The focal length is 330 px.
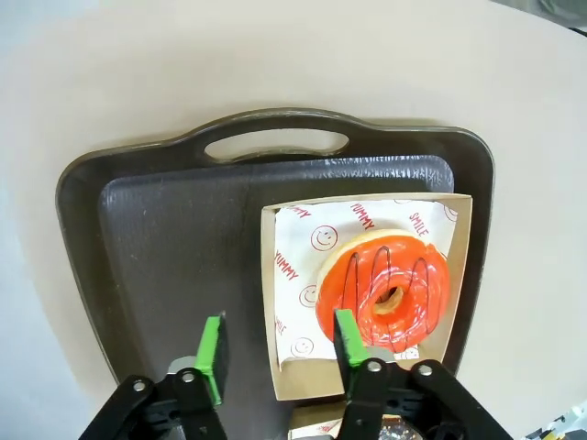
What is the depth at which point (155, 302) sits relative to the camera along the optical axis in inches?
9.12

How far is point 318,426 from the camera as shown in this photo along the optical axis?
26.0 cm

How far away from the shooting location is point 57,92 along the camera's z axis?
0.180 metres

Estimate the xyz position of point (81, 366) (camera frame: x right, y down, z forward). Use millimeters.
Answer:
(-192, 130, 248)

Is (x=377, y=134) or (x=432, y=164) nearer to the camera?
(x=377, y=134)

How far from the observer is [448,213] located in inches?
7.89

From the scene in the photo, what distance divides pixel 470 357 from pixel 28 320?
1.425 ft

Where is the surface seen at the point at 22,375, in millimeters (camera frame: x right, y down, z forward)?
(-286, 160, 249)

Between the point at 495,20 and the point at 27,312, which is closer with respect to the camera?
the point at 495,20

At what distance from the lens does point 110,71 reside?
0.597 feet

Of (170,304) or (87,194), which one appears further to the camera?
(170,304)

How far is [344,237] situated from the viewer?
0.669 feet

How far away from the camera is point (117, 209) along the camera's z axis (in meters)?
0.208

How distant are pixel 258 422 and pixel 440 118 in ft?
1.011

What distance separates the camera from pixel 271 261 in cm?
20.4

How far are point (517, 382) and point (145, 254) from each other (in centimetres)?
45.2

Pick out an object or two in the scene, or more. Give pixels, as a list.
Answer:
- glossy red-iced ring donut (385, 288)

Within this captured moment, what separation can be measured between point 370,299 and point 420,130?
0.111m
